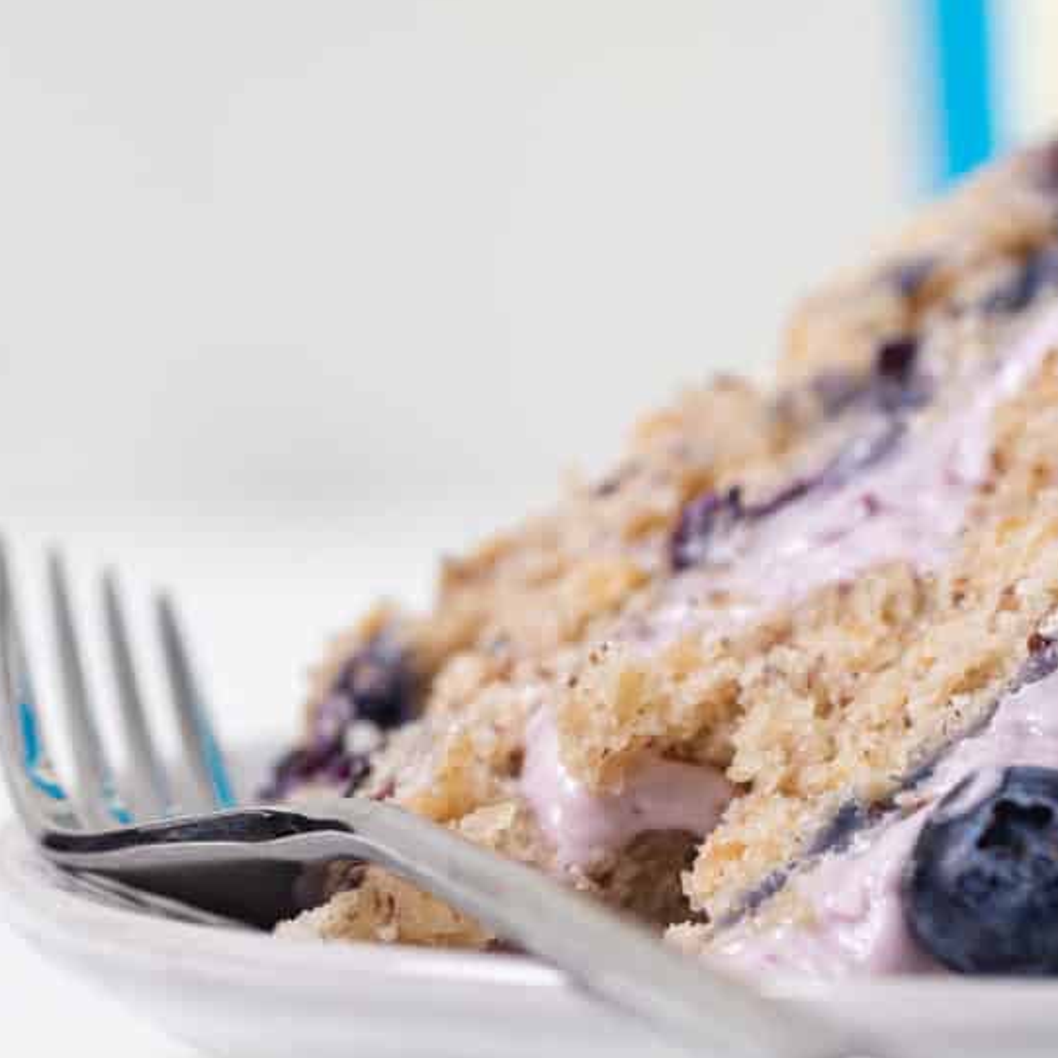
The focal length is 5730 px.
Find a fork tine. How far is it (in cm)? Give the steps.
Position in the image: (81, 699)
Edges: (51, 548), (112, 822)
Span in the image = √((112 − 51)² + (822 − 548)²) = 281 px
True span ≈ 2.2 cm
Depth = focal length × true span ÷ span in the image = 5730 × 2.2 ÷ 281 = 44.9 cm
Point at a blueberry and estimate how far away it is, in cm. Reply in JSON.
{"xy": [1019, 875], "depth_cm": 37.5}
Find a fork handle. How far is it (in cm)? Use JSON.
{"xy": [607, 970], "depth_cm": 35.1}
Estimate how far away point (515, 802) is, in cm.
41.6
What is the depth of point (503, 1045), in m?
0.358
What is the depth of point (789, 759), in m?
0.407
